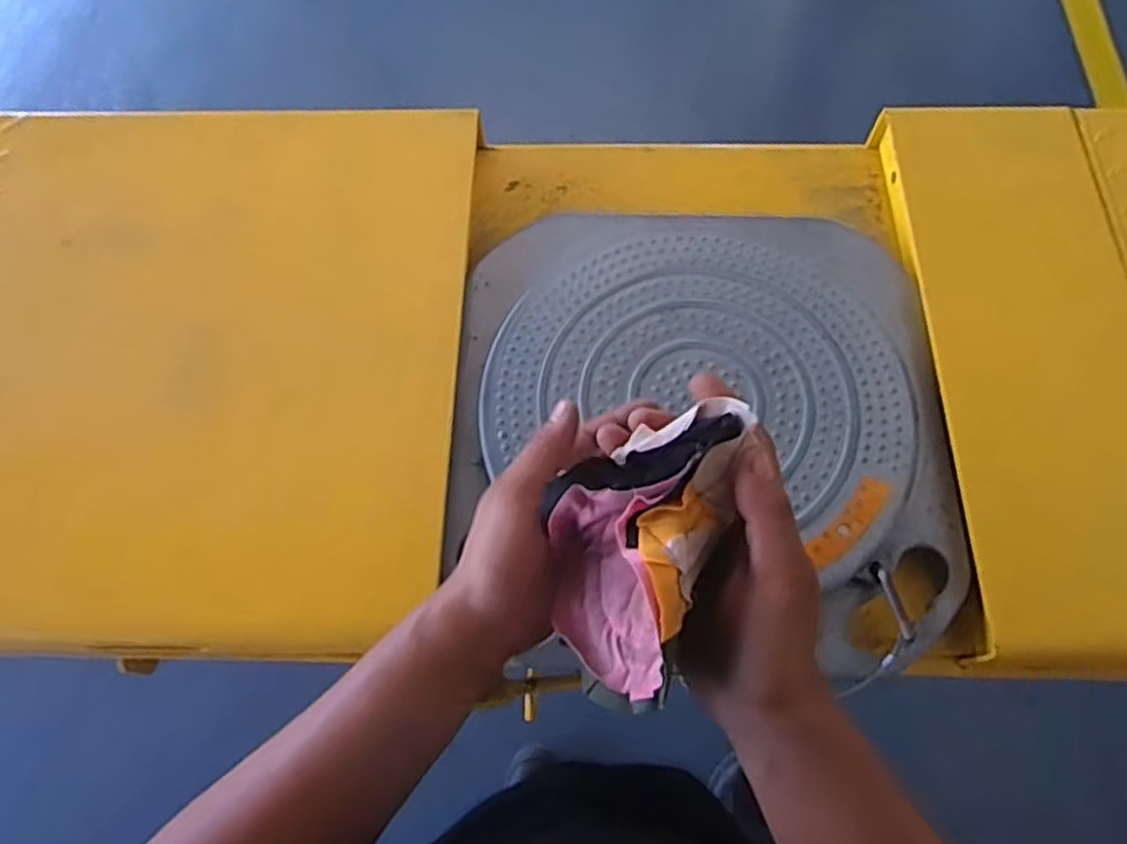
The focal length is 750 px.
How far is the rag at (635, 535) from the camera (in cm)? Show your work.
Opposite edges: (725, 396), (611, 695)
True span ~ 16.1 cm
Span in pixels = sqrt((725 - 611)**2 + (695 - 396)**2) = 320 px
Depth = focal length * true span / span in pixels = 750 * 16.1 / 320 = 37.7 cm
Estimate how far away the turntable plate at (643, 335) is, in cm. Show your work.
Opposite edges: (445, 498), (960, 498)
True span ~ 40.9 cm
Span in pixels = 960 - 445 = 515 px
Depth = focal length * true span / span in pixels = 750 * 40.9 / 515 = 59.6 cm
